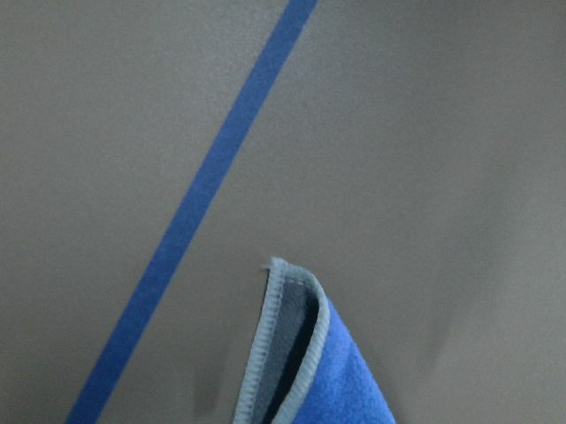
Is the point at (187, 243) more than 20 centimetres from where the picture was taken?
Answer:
No
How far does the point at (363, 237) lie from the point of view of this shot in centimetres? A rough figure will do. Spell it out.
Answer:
Seventeen centimetres
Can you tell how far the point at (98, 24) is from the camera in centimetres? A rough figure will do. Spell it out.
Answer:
Fifteen centimetres
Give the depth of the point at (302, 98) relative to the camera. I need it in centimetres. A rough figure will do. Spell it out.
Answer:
Seventeen centimetres
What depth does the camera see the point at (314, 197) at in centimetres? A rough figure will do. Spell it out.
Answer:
Seventeen centimetres
